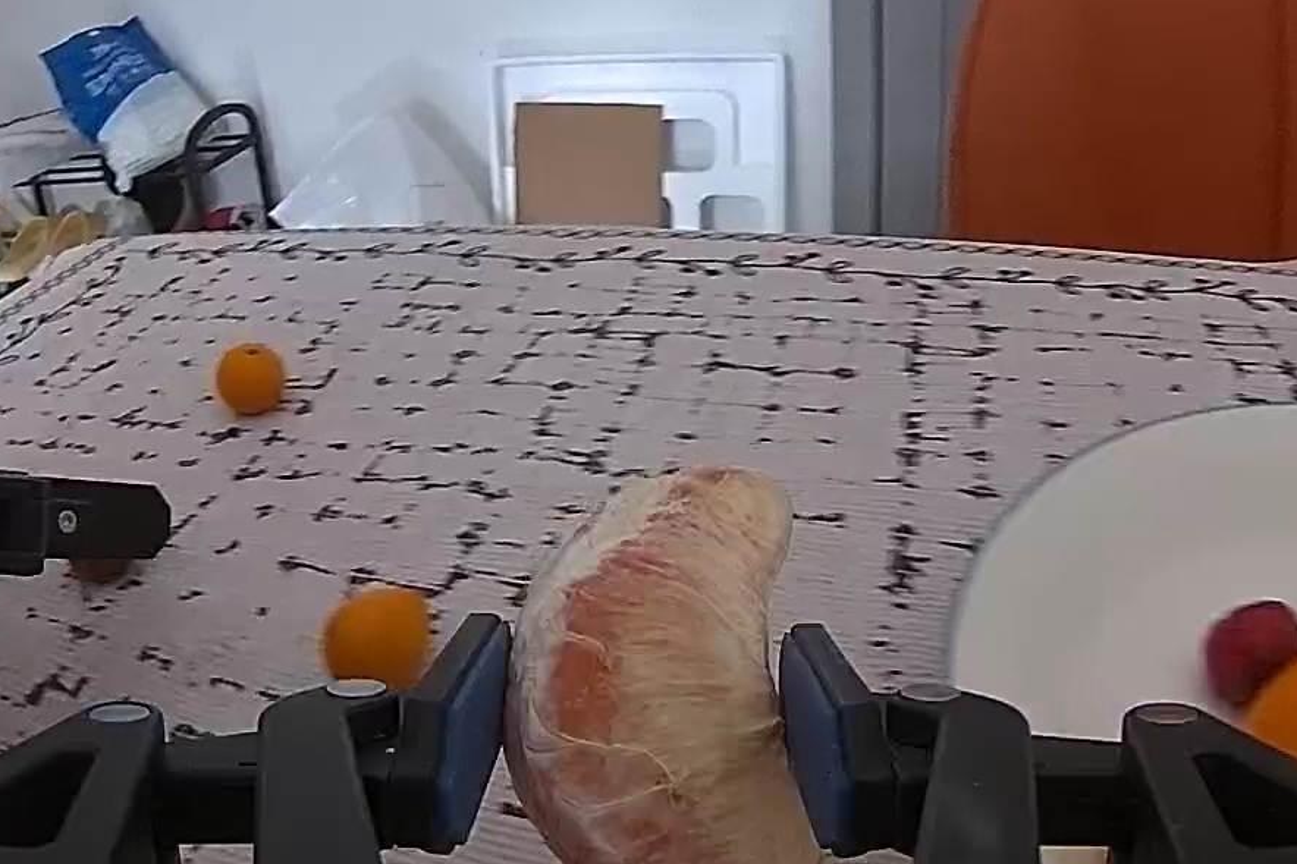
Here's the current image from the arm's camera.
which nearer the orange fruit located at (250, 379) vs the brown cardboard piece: orange fruit
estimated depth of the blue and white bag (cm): 170.4
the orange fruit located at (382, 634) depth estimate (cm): 23.6
